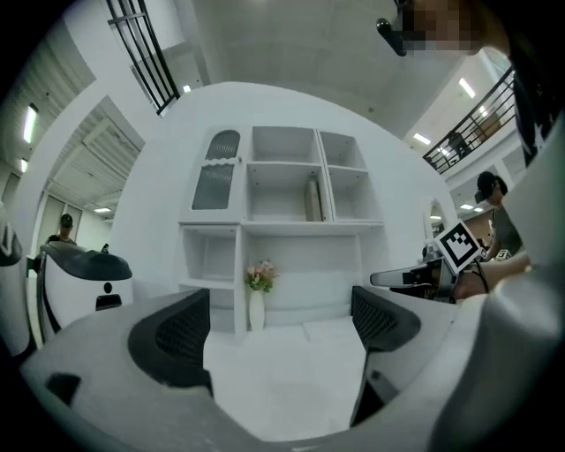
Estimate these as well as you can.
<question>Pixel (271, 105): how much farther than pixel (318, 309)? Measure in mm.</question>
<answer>Around 492 millimeters, I think.</answer>
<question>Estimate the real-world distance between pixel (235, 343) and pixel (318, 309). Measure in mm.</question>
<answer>473 millimeters</answer>
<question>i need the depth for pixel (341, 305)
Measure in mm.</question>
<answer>About 691 millimeters.</answer>
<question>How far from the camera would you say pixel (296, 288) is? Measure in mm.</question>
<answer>I'd say 709 millimeters.</answer>
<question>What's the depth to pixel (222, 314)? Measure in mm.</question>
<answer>618 millimeters or so.</answer>
